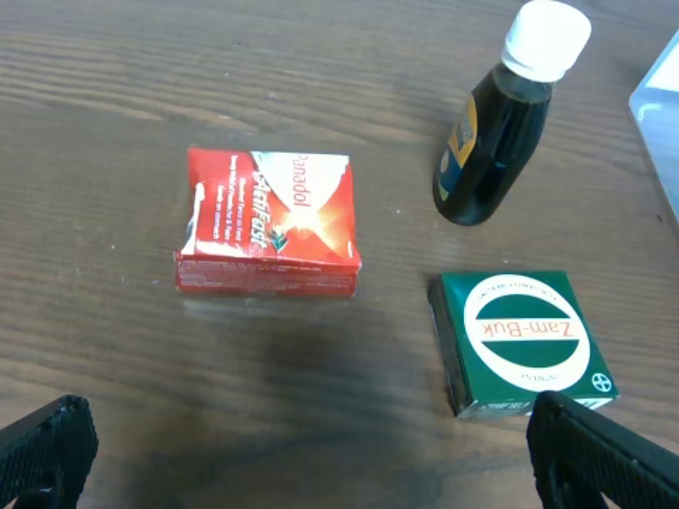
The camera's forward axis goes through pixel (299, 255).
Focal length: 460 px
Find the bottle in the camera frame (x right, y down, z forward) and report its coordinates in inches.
(3.7, -2.2, 8.7)
